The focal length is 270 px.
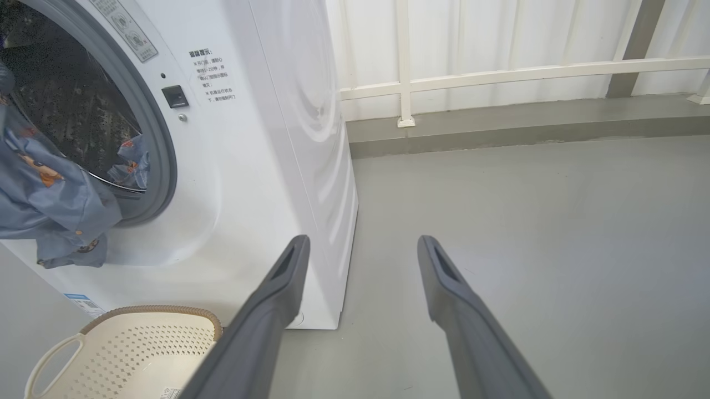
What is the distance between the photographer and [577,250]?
22.49 inches

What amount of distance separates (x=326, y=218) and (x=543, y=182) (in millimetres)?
674

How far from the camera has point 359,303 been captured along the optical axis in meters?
0.554

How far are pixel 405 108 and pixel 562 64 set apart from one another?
0.564 m

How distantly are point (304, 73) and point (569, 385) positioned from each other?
23.38 inches

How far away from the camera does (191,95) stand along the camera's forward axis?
0.275 metres

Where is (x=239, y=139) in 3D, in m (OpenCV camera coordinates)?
(-0.120, -0.062, 0.282)

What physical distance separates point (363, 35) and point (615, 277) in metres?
0.954

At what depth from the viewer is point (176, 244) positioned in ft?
1.357

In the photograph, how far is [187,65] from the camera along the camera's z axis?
0.242 metres

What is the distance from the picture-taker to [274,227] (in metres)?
0.353

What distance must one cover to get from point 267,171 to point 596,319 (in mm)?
582

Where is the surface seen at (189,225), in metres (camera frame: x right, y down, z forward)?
(-0.238, 0.038, 0.389)

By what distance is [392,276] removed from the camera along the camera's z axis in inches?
23.53

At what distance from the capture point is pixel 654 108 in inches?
34.91

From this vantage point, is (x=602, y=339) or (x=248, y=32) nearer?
(x=248, y=32)

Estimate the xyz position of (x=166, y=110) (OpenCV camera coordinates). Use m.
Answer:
(-0.204, -0.097, 0.288)

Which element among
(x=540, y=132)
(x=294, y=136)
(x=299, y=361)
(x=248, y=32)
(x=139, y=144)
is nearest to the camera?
(x=248, y=32)

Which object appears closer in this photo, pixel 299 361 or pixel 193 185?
pixel 193 185

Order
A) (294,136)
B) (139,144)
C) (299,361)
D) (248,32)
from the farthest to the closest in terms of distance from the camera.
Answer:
(299,361) → (139,144) → (294,136) → (248,32)

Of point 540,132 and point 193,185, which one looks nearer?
point 193,185

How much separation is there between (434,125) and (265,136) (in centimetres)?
88.0

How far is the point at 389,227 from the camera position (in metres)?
0.725
